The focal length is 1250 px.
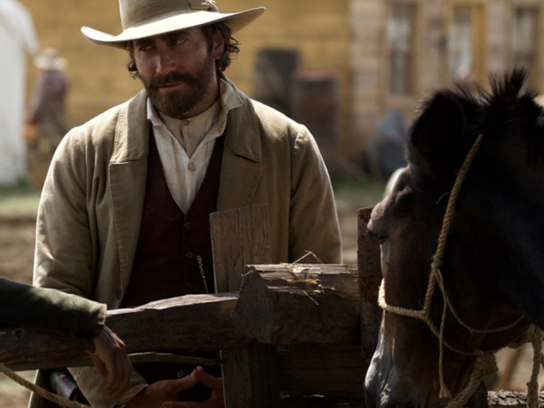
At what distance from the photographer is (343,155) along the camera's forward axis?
24197mm

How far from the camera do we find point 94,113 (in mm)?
25586

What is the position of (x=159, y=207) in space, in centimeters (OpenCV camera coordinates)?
(-33, 1, 371)

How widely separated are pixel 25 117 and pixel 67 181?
69.7 feet

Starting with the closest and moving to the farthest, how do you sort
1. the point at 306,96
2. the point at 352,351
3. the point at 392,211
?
1. the point at 392,211
2. the point at 352,351
3. the point at 306,96

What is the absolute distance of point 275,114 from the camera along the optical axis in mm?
3960

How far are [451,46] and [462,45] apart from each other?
0.95ft

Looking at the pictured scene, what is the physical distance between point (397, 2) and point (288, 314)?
73.1 feet

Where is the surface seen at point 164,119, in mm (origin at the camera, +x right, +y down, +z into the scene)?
(-329, -259, 3819)

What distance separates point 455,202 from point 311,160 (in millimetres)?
1170

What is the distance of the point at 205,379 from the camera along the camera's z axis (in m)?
3.59

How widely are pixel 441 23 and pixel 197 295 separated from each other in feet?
73.9

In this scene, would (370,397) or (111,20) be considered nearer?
(370,397)

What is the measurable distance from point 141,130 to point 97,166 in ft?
0.56

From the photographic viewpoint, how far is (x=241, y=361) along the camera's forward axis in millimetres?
3351

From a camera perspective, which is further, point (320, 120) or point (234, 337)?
point (320, 120)

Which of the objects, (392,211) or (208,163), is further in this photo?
(208,163)

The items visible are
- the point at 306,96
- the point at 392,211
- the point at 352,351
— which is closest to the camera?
the point at 392,211

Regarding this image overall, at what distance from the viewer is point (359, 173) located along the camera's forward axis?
22918mm

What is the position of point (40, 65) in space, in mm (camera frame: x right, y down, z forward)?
(-4305, -2574, 23001)

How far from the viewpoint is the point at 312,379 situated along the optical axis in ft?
11.4

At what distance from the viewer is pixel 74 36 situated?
2581 centimetres

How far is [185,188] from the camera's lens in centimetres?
376
